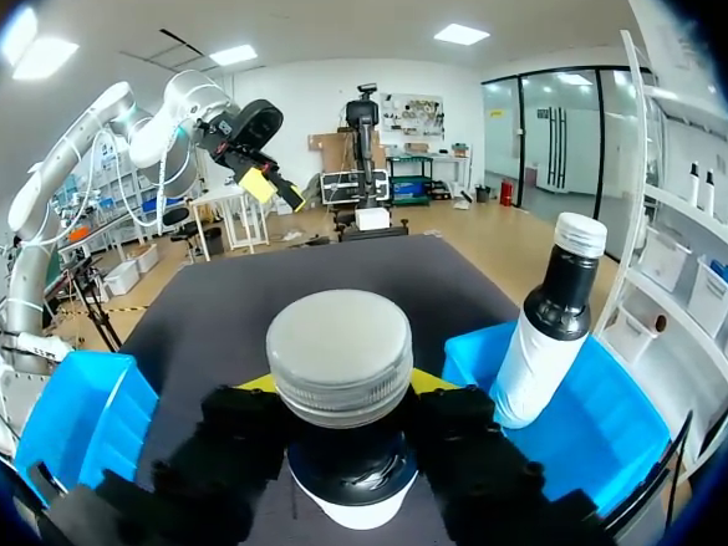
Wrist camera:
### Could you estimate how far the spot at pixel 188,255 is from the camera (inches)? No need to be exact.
102in

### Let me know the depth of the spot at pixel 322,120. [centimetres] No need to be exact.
355cm

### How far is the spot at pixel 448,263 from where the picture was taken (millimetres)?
523mm

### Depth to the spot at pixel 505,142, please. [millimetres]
3550mm

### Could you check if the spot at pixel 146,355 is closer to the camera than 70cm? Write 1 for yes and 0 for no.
1

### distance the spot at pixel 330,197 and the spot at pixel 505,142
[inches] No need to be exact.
121in

